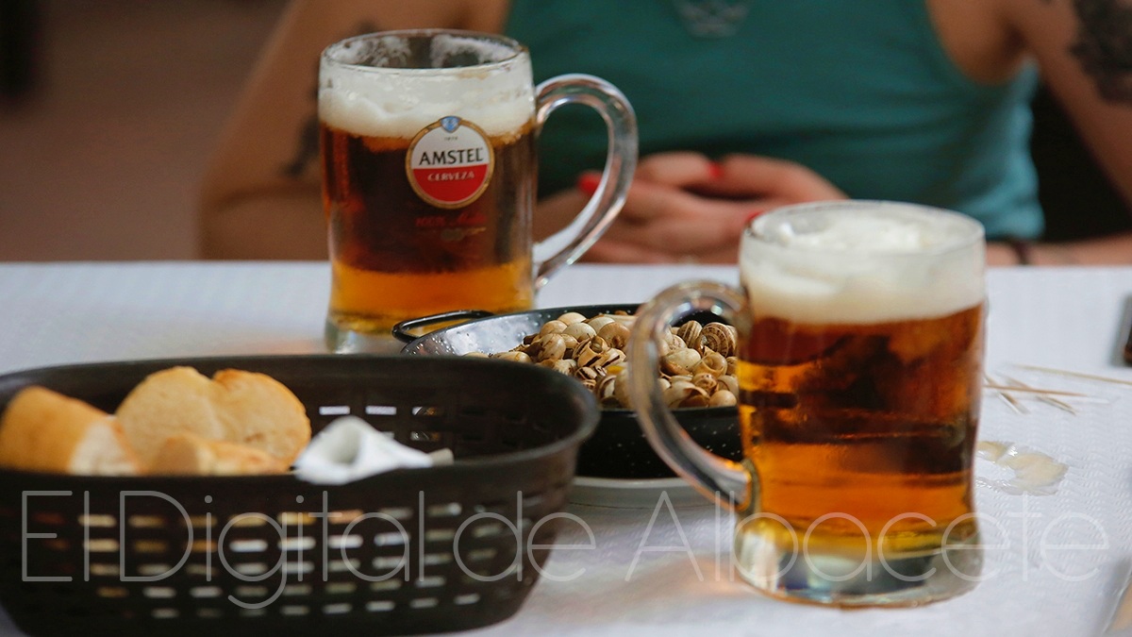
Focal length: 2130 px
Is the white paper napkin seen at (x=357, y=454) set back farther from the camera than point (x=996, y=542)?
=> No.
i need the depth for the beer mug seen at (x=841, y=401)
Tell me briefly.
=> 710 mm from the camera.
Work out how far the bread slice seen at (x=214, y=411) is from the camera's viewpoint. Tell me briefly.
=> The camera is 711 mm from the bread slice seen at (x=214, y=411).
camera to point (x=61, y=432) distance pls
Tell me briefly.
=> Estimated at 665 mm.
